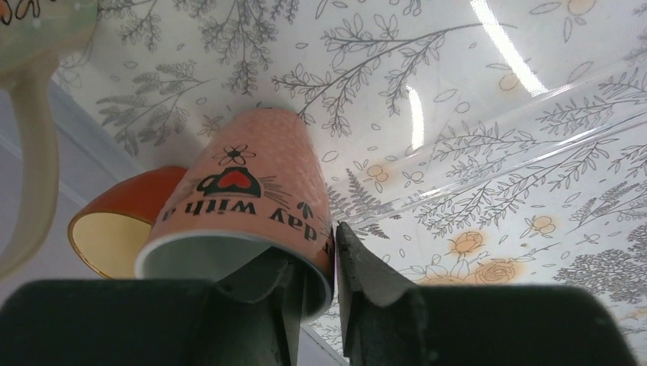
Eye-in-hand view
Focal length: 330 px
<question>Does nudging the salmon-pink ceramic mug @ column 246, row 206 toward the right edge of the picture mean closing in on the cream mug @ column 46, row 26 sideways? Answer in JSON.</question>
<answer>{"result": "no"}</answer>
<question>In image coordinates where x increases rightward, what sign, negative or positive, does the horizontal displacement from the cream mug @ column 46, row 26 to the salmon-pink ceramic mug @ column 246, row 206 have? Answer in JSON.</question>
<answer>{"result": "positive"}</answer>
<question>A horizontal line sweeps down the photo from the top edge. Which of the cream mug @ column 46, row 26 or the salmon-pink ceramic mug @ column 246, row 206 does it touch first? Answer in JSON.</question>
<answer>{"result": "the cream mug"}</answer>
